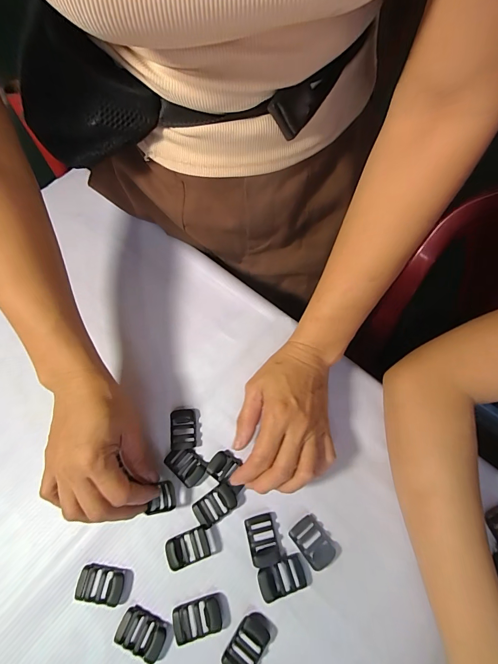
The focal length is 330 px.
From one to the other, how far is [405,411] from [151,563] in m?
0.261

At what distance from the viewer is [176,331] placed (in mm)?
380

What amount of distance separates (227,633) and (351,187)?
0.439 metres

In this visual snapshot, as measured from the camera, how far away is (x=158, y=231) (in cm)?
43.1

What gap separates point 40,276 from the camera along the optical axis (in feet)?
0.876

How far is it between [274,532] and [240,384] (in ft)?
0.453

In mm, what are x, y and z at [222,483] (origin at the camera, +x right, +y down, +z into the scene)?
(-25, 141, 309)

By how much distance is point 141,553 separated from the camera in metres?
0.292

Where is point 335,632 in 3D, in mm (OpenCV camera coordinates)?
(70, 244, 270)

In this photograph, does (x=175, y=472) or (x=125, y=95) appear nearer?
(x=125, y=95)

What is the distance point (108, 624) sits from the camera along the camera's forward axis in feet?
0.878

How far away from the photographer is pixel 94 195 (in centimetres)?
47.8

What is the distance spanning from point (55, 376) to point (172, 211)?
212mm

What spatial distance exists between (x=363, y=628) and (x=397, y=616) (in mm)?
30

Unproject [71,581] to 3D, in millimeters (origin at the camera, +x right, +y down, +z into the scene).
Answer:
(-150, 211, 281)

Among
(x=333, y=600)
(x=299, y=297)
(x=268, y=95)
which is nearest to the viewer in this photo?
(x=268, y=95)

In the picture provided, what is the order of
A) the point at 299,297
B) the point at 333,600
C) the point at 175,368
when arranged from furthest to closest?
the point at 299,297, the point at 175,368, the point at 333,600

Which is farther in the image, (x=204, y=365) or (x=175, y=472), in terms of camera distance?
(x=204, y=365)

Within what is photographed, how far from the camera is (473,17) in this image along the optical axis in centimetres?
17.6

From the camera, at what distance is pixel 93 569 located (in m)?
0.284

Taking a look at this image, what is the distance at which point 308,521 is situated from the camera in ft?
0.984

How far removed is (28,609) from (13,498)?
91 millimetres

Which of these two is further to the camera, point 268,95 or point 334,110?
point 334,110
